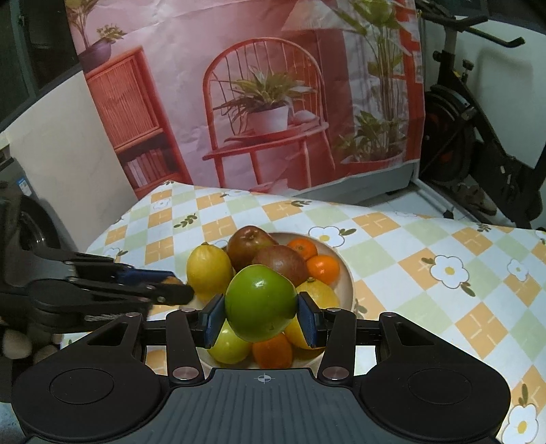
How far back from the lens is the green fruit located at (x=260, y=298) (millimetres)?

From the lens, the green fruit located at (x=260, y=298) is about 124 millimetres away.

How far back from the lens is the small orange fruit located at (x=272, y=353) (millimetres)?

From the lens, the small orange fruit located at (x=272, y=353) is about 208 millimetres away.

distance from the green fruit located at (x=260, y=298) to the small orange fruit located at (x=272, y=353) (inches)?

Measured in 3D, the distance from the green fruit located at (x=260, y=298) to the small orange fruit located at (x=272, y=353) is 4.4 inches.

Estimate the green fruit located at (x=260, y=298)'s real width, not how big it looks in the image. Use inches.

The green fruit located at (x=260, y=298) is approximately 1.5 inches in width.

